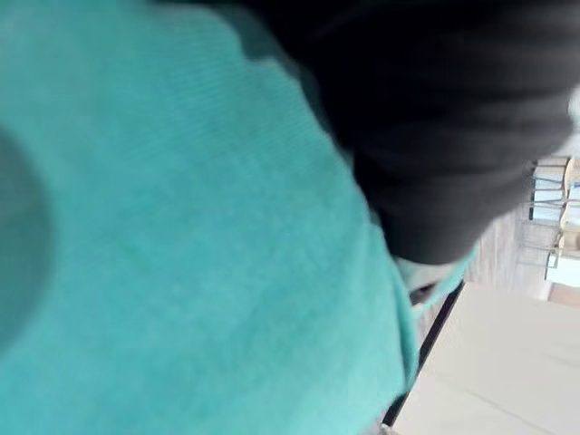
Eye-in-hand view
How far is the spot at pixel (183, 209) away from the spot at pixel (549, 53)?
Options: 6.5cm | 10.6cm
6.5cm
How far is the spot at pixel (97, 194) away from the spot at pixel (552, 99)?
Options: 4.1cm | 7.9cm | 2.1cm
7.9cm
How far is the spot at pixel (132, 65) away from the spot at pixel (3, 299)?
Options: 2.2cm | 4.1cm
4.1cm
Camera distance of the spot at pixel (3, 299)?
Options: 6.8cm | 4.0cm
4.0cm
How far away does the spot at pixel (332, 401) sit from the point where this was shot?
Options: 16.6cm | 35.2cm | 7.9cm
7.9cm
Judge whether the spot at pixel (183, 209) lies more than 8cm away from the camera.
Options: No | Yes
No
